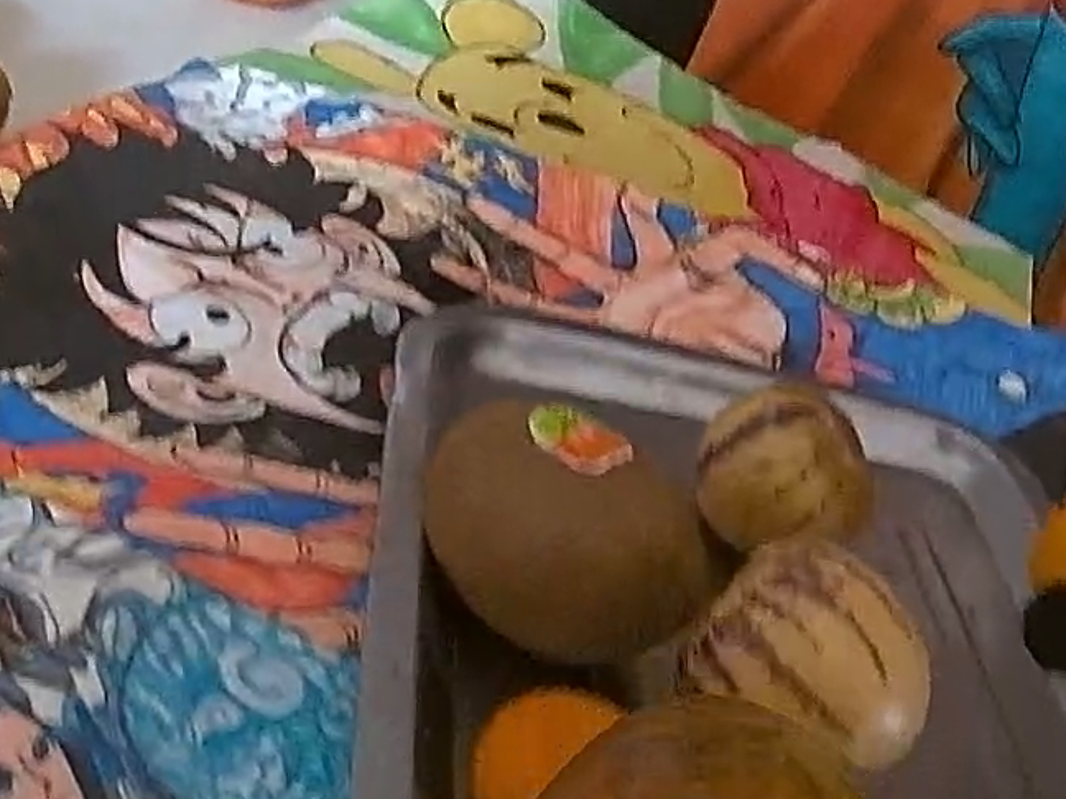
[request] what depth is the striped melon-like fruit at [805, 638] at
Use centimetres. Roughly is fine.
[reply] 23 cm
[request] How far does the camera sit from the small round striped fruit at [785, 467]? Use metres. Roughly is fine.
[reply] 0.30 m
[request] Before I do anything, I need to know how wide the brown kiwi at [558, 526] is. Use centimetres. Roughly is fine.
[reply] 6 cm
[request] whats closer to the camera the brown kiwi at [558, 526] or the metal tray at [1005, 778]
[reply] the brown kiwi
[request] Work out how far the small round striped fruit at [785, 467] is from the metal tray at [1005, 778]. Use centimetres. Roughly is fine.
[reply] 9 cm
